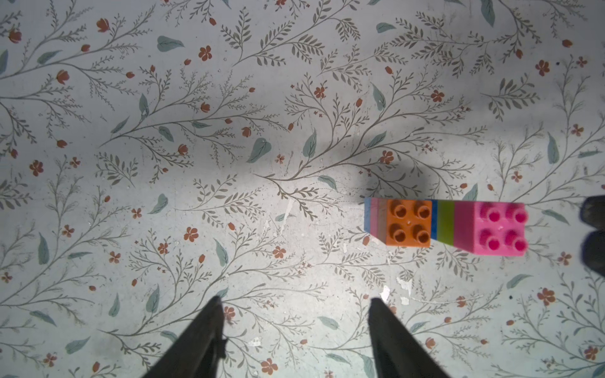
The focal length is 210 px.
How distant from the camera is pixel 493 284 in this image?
0.25m

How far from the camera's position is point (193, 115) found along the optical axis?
0.822ft

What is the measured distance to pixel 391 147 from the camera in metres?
0.25

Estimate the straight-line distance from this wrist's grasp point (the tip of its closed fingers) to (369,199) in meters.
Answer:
0.14

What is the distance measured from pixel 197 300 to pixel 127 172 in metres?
0.16

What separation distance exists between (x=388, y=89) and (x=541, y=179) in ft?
0.67

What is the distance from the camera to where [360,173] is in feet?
0.82

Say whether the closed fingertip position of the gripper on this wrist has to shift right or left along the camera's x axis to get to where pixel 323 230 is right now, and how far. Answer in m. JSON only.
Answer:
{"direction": "right", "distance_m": 0.024}

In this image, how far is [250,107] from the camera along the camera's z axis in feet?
0.82

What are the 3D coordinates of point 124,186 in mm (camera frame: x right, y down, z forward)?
(-209, -3, 249)

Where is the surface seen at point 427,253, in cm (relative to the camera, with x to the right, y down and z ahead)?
(14.5, 7.0, 24.8)

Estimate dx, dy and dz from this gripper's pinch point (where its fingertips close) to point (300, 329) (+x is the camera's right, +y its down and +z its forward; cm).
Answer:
(-0.3, 10.1, 15.1)

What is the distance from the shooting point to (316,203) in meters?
0.25

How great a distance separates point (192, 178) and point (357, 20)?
26.3cm

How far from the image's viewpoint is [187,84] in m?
0.25

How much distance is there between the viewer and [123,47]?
0.25 metres

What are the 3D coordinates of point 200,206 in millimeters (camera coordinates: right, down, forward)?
(-119, 19, 249)

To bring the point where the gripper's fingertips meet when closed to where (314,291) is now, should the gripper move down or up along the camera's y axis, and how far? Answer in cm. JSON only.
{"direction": "down", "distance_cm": 6.0}

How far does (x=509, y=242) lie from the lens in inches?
5.12

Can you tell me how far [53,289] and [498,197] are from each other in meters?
0.53

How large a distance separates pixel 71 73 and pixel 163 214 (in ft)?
0.63
